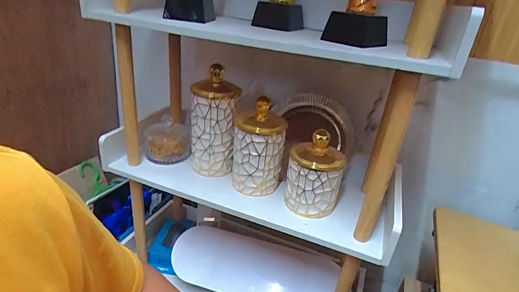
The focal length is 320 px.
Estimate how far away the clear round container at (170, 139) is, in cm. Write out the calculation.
Endpoints: (167, 113), (167, 164)
True size ≈ 12.1 cm
Size in the image = 164 − 113 = 51 px
Distance = focal length × true size ÷ size in the image = 320 × 12.1 ÷ 51 = 75.9 cm
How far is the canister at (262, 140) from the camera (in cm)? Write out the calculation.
Endpoints: (262, 95), (257, 196)
True size ≈ 20.5 cm
Size in the image = √((262 − 257)² + (196 − 95)²) = 101 px
Distance = focal length × true size ÷ size in the image = 320 × 20.5 ÷ 101 = 65.0 cm
